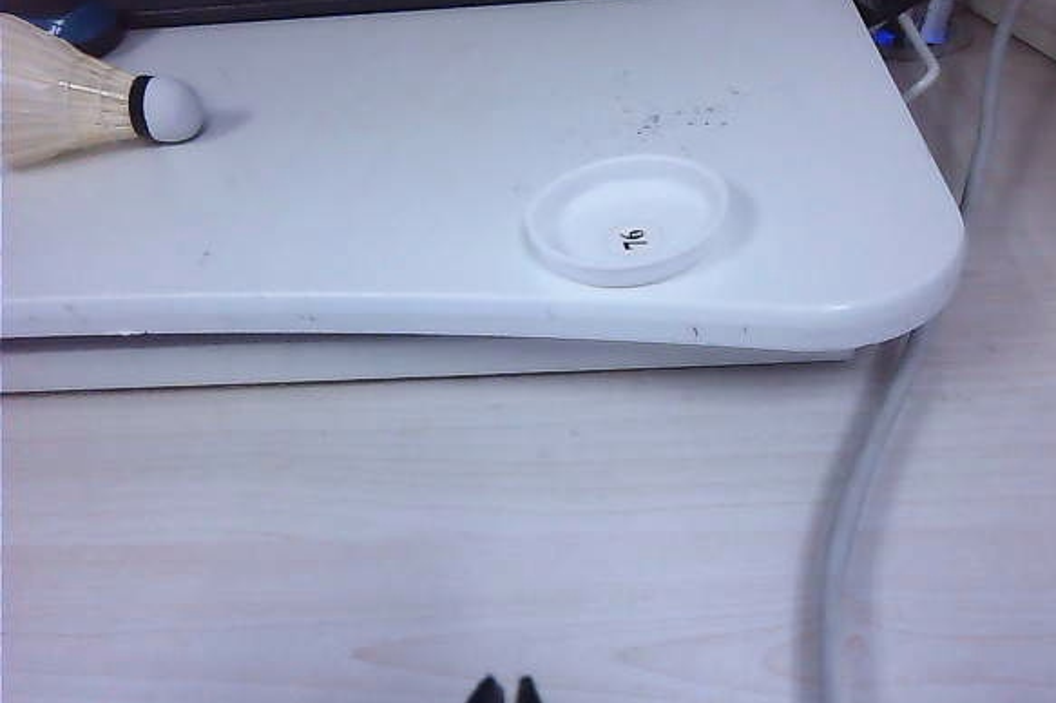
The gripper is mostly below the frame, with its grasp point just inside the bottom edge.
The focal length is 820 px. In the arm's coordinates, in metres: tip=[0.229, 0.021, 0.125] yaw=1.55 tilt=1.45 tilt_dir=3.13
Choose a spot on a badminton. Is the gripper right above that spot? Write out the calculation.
Badminton: pixel (93, 109)
Going straight down, the gripper lands: below the picture
Offset right in the picture: about -0.203 m
Offset up in the picture: about 0.275 m
Picture right, in the arm's axes = (cos(yaw), sin(yaw)) = (cos(1.55), sin(1.55)) = (0.021, 1.000)
Picture up, in the arm's axes = (-sin(yaw), cos(yaw)) = (-1.000, 0.021)
Move = offset right * picture right + offset up * picture up = -0.203 * (0.021, 1.000) + 0.275 * (-1.000, 0.021) = (-0.279, -0.197) m
Goal = tip + move = (0.229, 0.021) + (-0.279, -0.197) = (-0.050, -0.176) m
Length of the move = sqrt((-0.279)^2 + (-0.197)^2) = 0.342 m
Lined up (within 0.02 m)? 0.342 >= 0.02, so no
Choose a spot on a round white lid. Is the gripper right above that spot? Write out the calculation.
Round white lid: pixel (627, 218)
Going straight down, the gripper lands: below the picture
Offset right in the picture: about 0.013 m
Offset up in the picture: about 0.198 m
Picture right, in the arm's axes = (cos(yaw), sin(yaw)) = (cos(1.55), sin(1.55)) = (0.021, 1.000)
Picture up, in the arm's axes = (-sin(yaw), cos(yaw)) = (-1.000, 0.021)
Move = offset right * picture right + offset up * picture up = 0.013 * (0.021, 1.000) + 0.198 * (-1.000, 0.021) = (-0.198, 0.017) m
Goal = tip + move = (0.229, 0.021) + (-0.198, 0.017) = (0.031, 0.038) m
Length of the move = sqrt((-0.198)^2 + 0.017^2) = 0.199 m
Lined up (within 0.02 m)? 0.199 >= 0.02, so no
